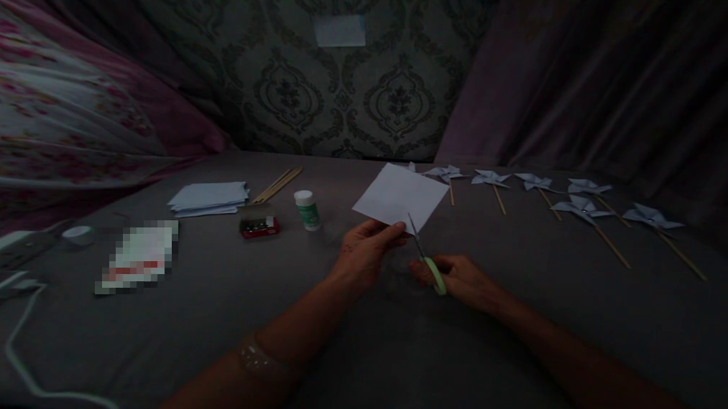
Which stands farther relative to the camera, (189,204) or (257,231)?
(189,204)

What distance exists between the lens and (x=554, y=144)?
2.061 ft

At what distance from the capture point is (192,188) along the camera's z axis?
56.4cm

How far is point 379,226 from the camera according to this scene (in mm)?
313

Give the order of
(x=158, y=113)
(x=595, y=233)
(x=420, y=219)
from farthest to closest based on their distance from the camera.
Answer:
(x=158, y=113) > (x=595, y=233) > (x=420, y=219)

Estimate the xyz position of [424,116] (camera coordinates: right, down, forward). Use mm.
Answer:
(196, -374, 716)

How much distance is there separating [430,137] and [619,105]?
49.2 cm

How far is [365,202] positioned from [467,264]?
0.543 feet

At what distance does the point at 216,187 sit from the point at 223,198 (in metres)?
0.074

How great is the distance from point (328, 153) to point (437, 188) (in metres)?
0.674

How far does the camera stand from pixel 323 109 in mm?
772

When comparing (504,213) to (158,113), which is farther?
(158,113)

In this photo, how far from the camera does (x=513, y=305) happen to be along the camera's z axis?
22.6 centimetres

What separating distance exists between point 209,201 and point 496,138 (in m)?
0.750

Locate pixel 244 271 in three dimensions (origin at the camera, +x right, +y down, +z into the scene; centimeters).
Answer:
(-17.9, 13.4, 37.3)

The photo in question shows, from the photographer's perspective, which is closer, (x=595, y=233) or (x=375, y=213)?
(x=375, y=213)

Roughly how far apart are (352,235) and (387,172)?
0.126 meters

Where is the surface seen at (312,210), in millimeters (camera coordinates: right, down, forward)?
(-85, 15, 406)

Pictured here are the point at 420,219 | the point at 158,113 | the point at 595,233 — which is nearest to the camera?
the point at 420,219

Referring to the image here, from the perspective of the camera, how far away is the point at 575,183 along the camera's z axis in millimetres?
575

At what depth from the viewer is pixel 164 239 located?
37.7cm

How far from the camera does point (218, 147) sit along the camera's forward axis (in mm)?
779

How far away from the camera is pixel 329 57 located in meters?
0.648
